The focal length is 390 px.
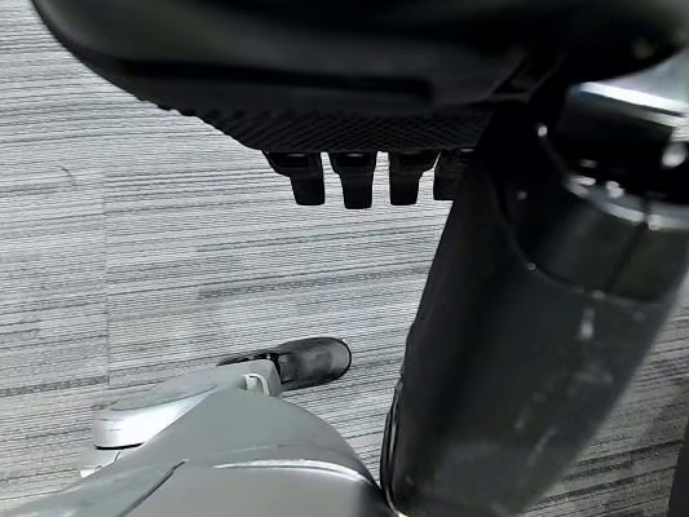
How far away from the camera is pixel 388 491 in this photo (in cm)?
9.6

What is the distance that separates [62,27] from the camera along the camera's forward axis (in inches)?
2.09

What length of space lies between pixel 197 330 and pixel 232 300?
6.2 centimetres

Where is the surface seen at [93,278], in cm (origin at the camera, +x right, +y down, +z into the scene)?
(-35.8, 2.9, 60.3)

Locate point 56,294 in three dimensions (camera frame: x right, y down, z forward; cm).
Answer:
(-40.4, 5.0, 59.7)

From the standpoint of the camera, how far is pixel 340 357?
0.57 m

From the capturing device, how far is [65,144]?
64.4cm

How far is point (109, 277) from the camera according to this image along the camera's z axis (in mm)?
604

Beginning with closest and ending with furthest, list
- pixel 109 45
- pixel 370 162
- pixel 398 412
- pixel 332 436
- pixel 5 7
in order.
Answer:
1. pixel 109 45
2. pixel 398 412
3. pixel 370 162
4. pixel 332 436
5. pixel 5 7

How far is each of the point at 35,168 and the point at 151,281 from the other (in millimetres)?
249

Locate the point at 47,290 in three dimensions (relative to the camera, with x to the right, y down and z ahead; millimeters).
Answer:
(-417, 45, 597)

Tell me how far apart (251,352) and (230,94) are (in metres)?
0.56

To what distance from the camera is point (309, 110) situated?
0.07 meters

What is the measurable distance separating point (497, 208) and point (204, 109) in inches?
2.01

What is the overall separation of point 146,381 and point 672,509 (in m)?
0.59

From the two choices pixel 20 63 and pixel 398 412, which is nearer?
pixel 398 412

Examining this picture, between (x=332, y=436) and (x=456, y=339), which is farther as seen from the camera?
(x=332, y=436)

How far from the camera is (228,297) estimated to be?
0.60 metres

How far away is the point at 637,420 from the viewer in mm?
585

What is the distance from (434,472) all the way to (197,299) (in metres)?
0.58

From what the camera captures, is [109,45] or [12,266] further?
[12,266]

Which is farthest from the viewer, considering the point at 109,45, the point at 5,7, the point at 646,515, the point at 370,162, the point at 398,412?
the point at 5,7

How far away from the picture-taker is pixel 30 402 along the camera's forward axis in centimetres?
56.7
